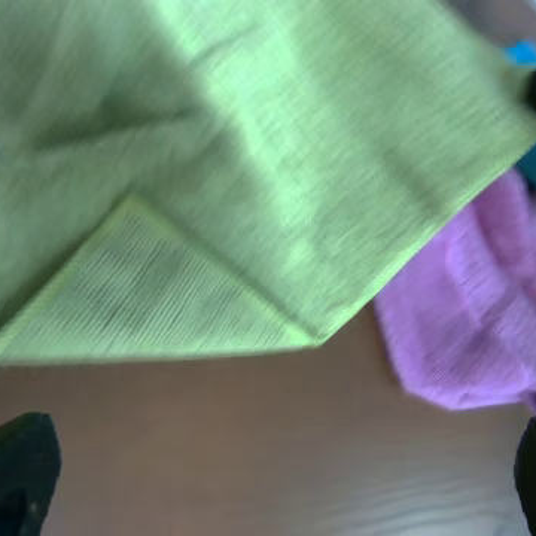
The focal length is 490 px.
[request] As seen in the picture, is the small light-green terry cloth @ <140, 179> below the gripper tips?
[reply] No.
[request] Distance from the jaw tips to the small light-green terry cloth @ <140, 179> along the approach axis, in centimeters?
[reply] That'd be 12.3 centimeters.
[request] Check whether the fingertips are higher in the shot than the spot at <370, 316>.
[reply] No.
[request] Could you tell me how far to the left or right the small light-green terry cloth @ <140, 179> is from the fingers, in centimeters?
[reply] My estimate is 5.7 centimeters to the left.
